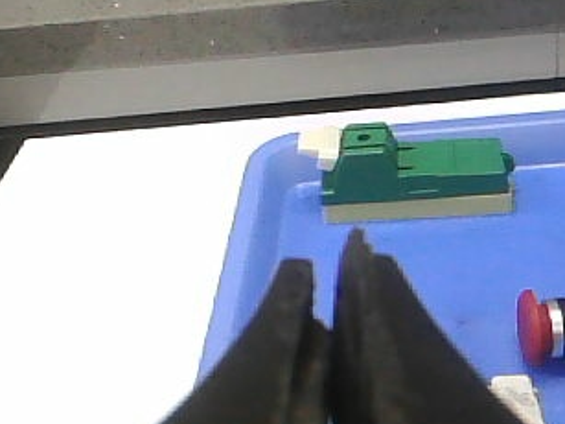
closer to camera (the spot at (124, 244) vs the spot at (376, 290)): spot at (376, 290)
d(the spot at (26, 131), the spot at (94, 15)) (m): 0.12
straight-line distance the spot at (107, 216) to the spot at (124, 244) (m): 0.04
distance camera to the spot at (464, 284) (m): 0.50
